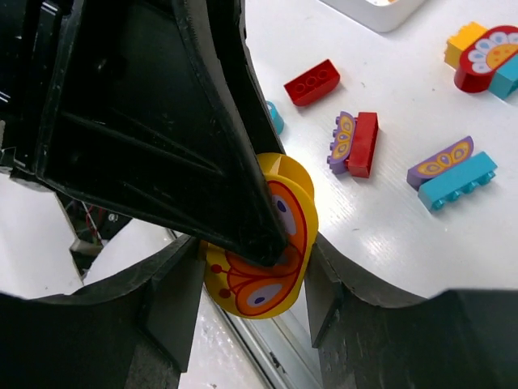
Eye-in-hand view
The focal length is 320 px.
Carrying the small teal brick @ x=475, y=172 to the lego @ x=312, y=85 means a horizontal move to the left in the frame.
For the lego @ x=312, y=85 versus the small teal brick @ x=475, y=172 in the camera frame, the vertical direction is up.
